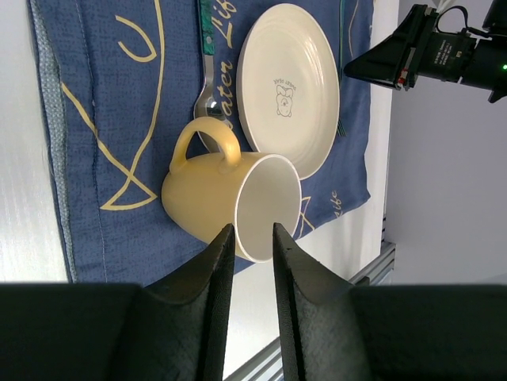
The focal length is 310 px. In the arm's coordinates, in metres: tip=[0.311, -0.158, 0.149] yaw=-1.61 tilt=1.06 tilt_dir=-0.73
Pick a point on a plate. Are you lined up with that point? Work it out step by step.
Plate: at (287, 75)
Where the gripper would land if lowered vertically: (121, 199)
Offset right in the picture ≈ 0.216 m
Offset up in the picture ≈ 0.127 m
Picture right, in the arm's axes = (cos(yaw), sin(yaw)) = (cos(-1.61), sin(-1.61)) = (-0.039, -0.999)
Picture up, in the arm's axes = (-sin(yaw), cos(yaw)) = (0.999, -0.039)
Move = offset right × picture right + offset up × picture up = 0.216 × (-0.039, -0.999) + 0.127 × (0.999, -0.039) = (0.118, -0.221) m
New position = tip + move = (0.311, -0.158) + (0.118, -0.221) = (0.429, -0.379) m
Distance to move = √(0.118² + (-0.221)²) = 0.251 m
Lined up (within 0.02 m)? 0.251 ≥ 0.02, so no
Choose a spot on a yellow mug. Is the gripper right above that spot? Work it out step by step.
Yellow mug: at (223, 190)
Where the gripper would land if lowered vertically: (121, 199)
Offset right in the picture ≈ 0.033 m
Offset up in the picture ≈ 0.010 m
Picture right, in the arm's axes = (cos(yaw), sin(yaw)) = (cos(-1.61), sin(-1.61)) = (-0.039, -0.999)
Picture up, in the arm's axes = (-sin(yaw), cos(yaw)) = (0.999, -0.039)
Move = offset right × picture right + offset up × picture up = 0.033 × (-0.039, -0.999) + 0.010 × (0.999, -0.039) = (0.009, -0.033) m
New position = tip + move = (0.311, -0.158) + (0.009, -0.033) = (0.320, -0.191) m
Distance to move = √(0.009² + (-0.033)²) = 0.034 m
Lined up (within 0.02 m)? 0.034 ≥ 0.02, so no
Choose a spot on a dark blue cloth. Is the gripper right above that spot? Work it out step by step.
Dark blue cloth: at (106, 43)
Where the gripper would land if lowered vertically: (121, 199)
Offset right in the picture ≈ -0.005 m
Offset up in the picture ≈ 0.112 m
Picture right, in the arm's axes = (cos(yaw), sin(yaw)) = (cos(-1.61), sin(-1.61)) = (-0.039, -0.999)
Picture up, in the arm's axes = (-sin(yaw), cos(yaw)) = (0.999, -0.039)
Move = offset right × picture right + offset up × picture up = -0.005 × (-0.039, -0.999) + 0.112 × (0.999, -0.039) = (0.112, 0.001) m
New position = tip + move = (0.311, -0.158) + (0.112, 0.001) = (0.423, -0.157) m
Distance to move = √(0.112² + 0.001²) = 0.112 m
Lined up (within 0.02 m)? 0.112 ≥ 0.02, so no
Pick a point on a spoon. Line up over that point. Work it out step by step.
Spoon: at (207, 106)
Where the gripper would land if lowered vertically: (121, 199)
Offset right in the picture ≈ 0.083 m
Offset up in the picture ≈ 0.076 m
Picture right, in the arm's axes = (cos(yaw), sin(yaw)) = (cos(-1.61), sin(-1.61)) = (-0.039, -0.999)
Picture up, in the arm's axes = (-sin(yaw), cos(yaw)) = (0.999, -0.039)
Move = offset right × picture right + offset up × picture up = 0.083 × (-0.039, -0.999) + 0.076 × (0.999, -0.039) = (0.073, -0.086) m
New position = tip + move = (0.311, -0.158) + (0.073, -0.086) = (0.384, -0.244) m
Distance to move = √(0.073² + (-0.086)²) = 0.113 m
Lined up before moving (within 0.02 m)? 0.113 ≥ 0.02, so no
